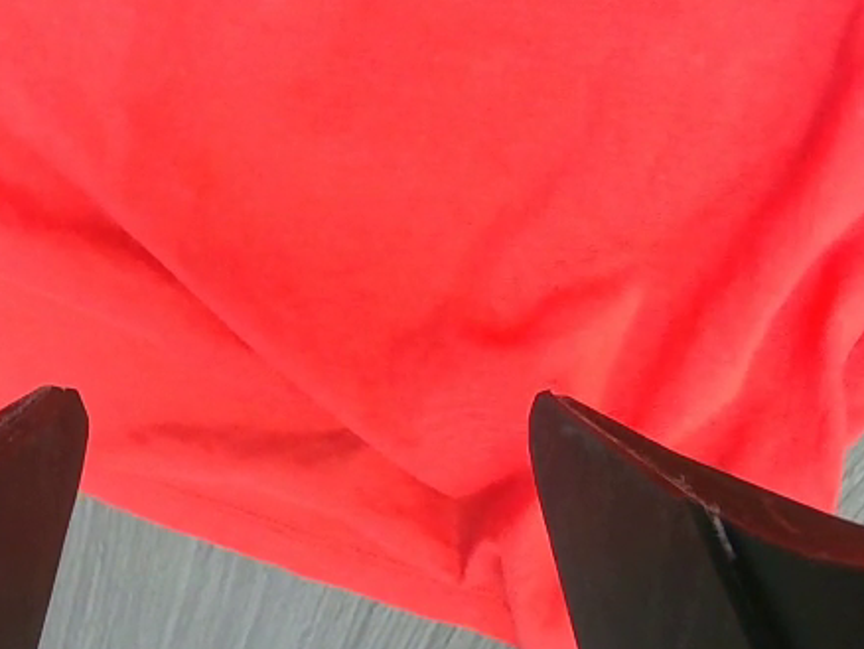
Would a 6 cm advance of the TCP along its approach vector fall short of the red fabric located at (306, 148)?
yep
